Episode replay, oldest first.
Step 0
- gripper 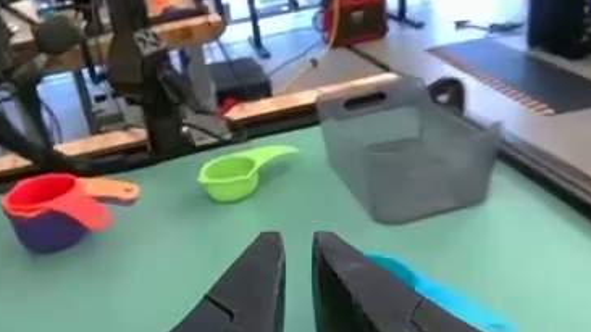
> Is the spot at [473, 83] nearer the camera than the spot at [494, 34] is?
yep
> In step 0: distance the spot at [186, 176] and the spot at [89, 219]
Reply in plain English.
As the crow flies, the spot at [186, 176] to the spot at [89, 219] is 12 cm.
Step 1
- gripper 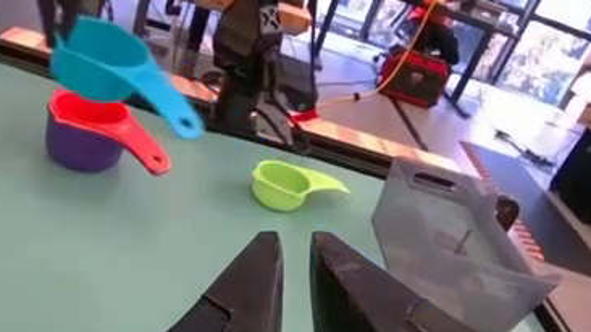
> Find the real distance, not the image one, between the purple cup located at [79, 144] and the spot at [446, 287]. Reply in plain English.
The purple cup located at [79, 144] and the spot at [446, 287] sit about 37 cm from each other.
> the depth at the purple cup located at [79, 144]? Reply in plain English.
The purple cup located at [79, 144] lies at roughly 49 cm from the camera.
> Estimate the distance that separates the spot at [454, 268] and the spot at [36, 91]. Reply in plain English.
The spot at [454, 268] and the spot at [36, 91] are 52 cm apart.
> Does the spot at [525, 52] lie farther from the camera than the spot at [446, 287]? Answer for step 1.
yep
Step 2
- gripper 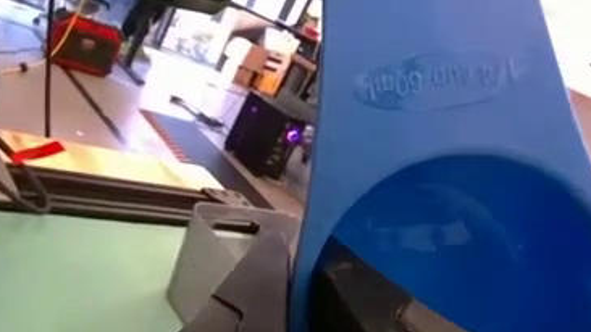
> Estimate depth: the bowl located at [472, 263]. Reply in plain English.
The bowl located at [472, 263] lies at roughly 11 cm from the camera.
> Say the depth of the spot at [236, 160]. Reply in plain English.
The range from the camera to the spot at [236, 160] is 339 cm.
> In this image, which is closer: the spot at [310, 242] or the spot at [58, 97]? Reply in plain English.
Comparing the spot at [310, 242] with the spot at [58, 97], the nearer to the camera is the spot at [310, 242].
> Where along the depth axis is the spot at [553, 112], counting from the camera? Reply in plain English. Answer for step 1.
The spot at [553, 112] has a depth from the camera of 480 cm.
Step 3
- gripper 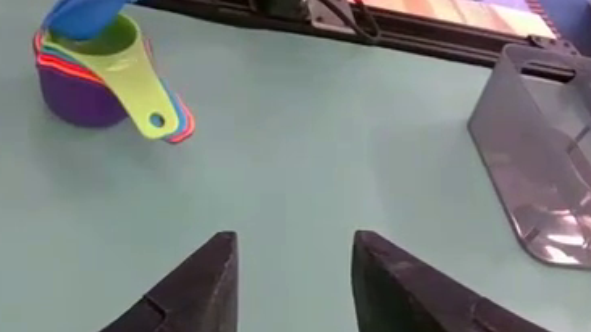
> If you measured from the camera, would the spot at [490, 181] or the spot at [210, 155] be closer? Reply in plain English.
Measured from the camera, the closer of the spot at [490, 181] and the spot at [210, 155] is the spot at [210, 155].
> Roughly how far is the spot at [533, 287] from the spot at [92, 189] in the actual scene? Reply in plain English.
In the real scene, the spot at [533, 287] and the spot at [92, 189] are separated by 33 cm, point to point.
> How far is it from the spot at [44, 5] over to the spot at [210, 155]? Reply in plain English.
The distance from the spot at [44, 5] to the spot at [210, 155] is 23 cm.
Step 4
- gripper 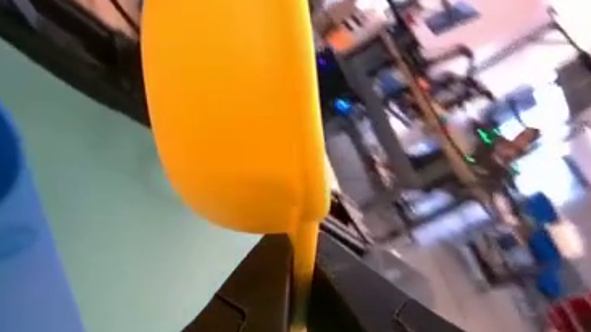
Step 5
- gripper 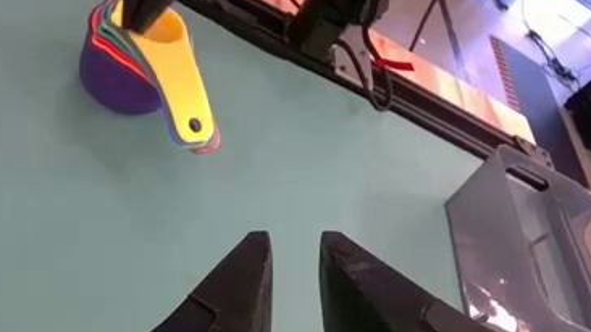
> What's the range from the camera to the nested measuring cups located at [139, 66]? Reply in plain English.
The estimated depth of the nested measuring cups located at [139, 66] from the camera is 36 cm.
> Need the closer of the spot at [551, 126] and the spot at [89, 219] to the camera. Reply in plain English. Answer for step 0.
Measured from the camera, the closer of the spot at [551, 126] and the spot at [89, 219] is the spot at [89, 219].
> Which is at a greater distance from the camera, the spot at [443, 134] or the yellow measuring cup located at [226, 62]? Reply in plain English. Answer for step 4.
As for the spot at [443, 134] and the yellow measuring cup located at [226, 62], the farther away is the spot at [443, 134].
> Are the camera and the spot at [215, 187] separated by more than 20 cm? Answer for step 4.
nope
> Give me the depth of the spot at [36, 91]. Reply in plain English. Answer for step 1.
The spot at [36, 91] appears at a camera distance of 62 cm.
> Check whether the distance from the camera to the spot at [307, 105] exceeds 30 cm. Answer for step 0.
yep
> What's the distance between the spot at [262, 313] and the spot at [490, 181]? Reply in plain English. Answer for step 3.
From the spot at [262, 313] to the spot at [490, 181] it is 25 cm.
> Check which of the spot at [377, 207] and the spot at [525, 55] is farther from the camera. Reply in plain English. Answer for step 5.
Between the spot at [377, 207] and the spot at [525, 55], the more distant from the lens is the spot at [525, 55].
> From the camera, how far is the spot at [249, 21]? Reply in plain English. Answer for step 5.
Seen from the camera, the spot at [249, 21] lies at a depth of 55 cm.
